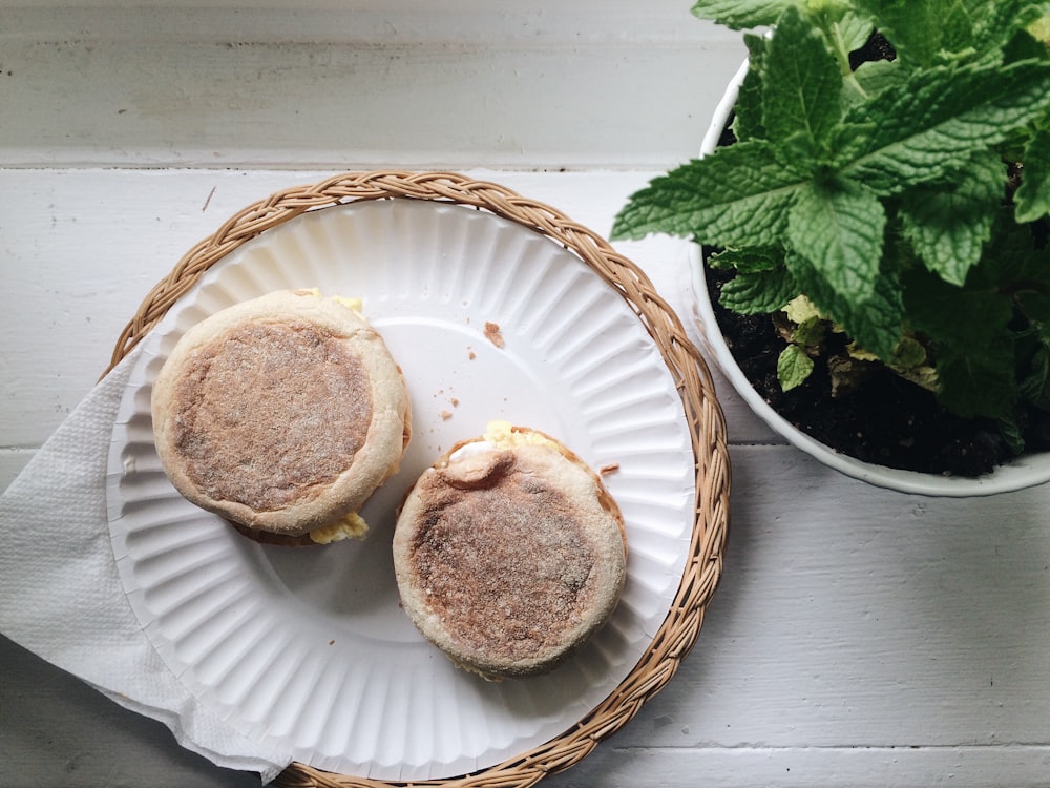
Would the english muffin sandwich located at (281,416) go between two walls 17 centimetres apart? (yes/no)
yes
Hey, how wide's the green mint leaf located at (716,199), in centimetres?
2.7 centimetres
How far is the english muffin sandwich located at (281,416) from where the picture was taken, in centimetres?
45.4 centimetres
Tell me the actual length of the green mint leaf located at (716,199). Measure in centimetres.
5.8 centimetres
